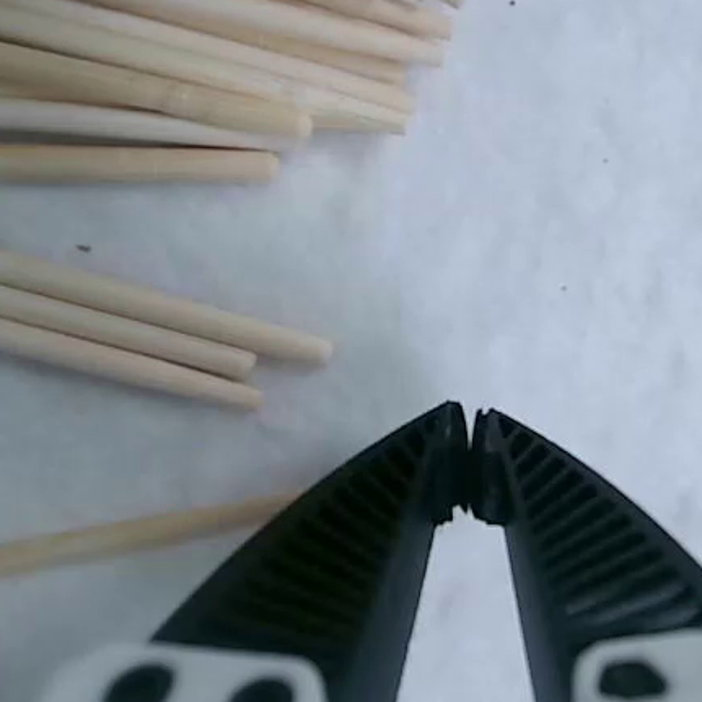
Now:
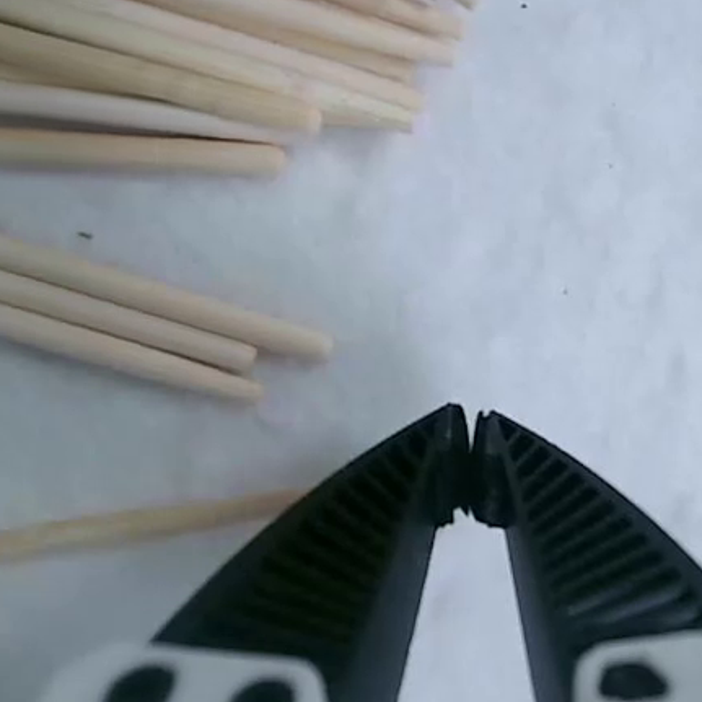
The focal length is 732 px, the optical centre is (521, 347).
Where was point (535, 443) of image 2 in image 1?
[533, 441]
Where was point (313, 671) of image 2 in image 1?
[312, 670]
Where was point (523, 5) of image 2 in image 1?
[511, 2]
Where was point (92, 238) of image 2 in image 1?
[90, 251]
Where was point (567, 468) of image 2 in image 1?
[566, 465]
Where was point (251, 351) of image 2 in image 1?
[251, 357]
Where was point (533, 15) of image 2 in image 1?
[521, 13]
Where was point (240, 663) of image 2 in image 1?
[238, 662]
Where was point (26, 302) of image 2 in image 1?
[27, 314]
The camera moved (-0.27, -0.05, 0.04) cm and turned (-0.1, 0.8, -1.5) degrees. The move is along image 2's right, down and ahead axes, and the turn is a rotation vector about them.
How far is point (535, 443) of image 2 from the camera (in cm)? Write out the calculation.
In image 1: (533, 441)
Lens distortion: small
Corrected for the turn = (533, 441) rotated by (0.1, -0.8, 1.5) degrees = (520, 440)
Shift in x = 520 - 535 = -15 px
Pixels from centre = 520 - 521 = -1 px
Depth = (focal length × move right - pixels from centre × move ahead) / shift = (732 × (-0.27) - (-1) × 0.04) / (-15) = (-197.64 - (-0.04)) / (-15) = -197.6 / (-15) = 13.2 cm
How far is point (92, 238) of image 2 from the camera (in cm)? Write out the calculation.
In image 1: (90, 251)
Lens distortion: small
Corrected for the turn = (90, 251) rotated by (0.1, -0.8, 1.5) degrees = (79, 237)
Shift in x = 79 - 92 = -13 px
Pixels from centre = 79 - 521 = -442 px
Depth = (focal length × move right - pixels from centre × move ahead) / shift = (732 × (-0.27) - (-442) × 0.04) / (-13) = (-197.64 - (-17.68)) / (-13) = -179.96 / (-13) = 13.8 cm
